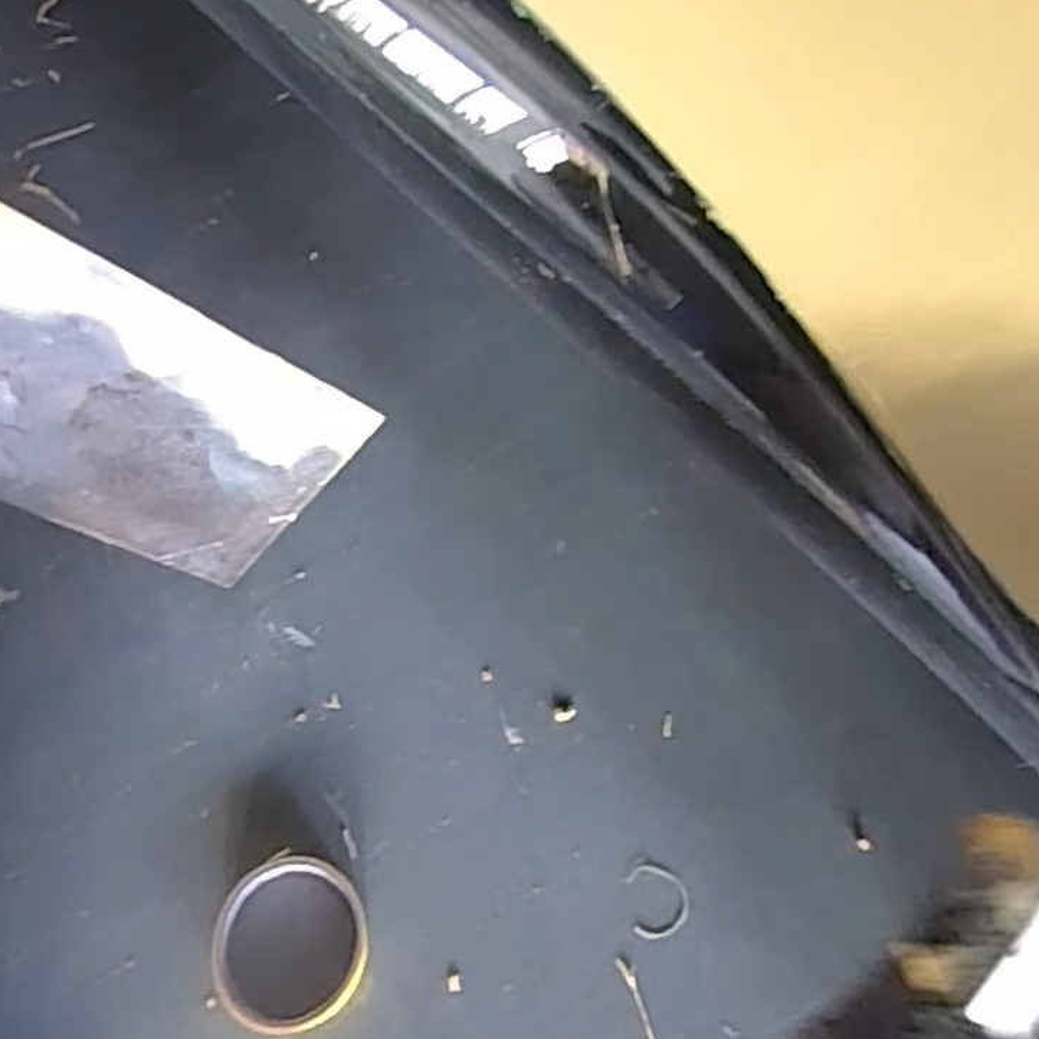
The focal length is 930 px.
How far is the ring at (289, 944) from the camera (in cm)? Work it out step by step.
Opposite edges: (289, 852), (289, 1036)
True size: about 10.7 cm
Size in pixels = 1036 - 852 = 184 px
Distance from the camera = focal length * true size / size in pixels = 930 * 10.7 / 184 = 54.1 cm
